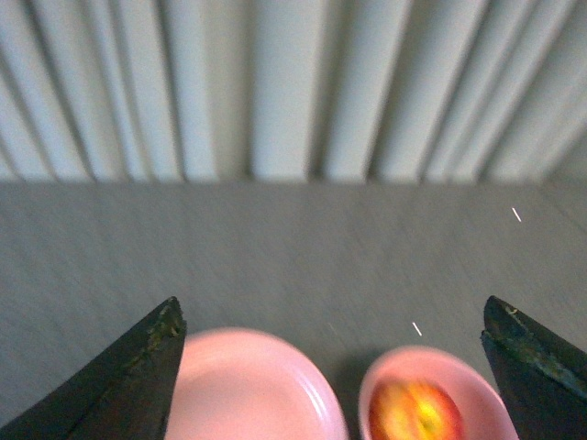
<question>Do the fingers need to come up or go down in the wrist cam's view to aim at the plate at [248, 385]?</question>
<answer>Down</answer>
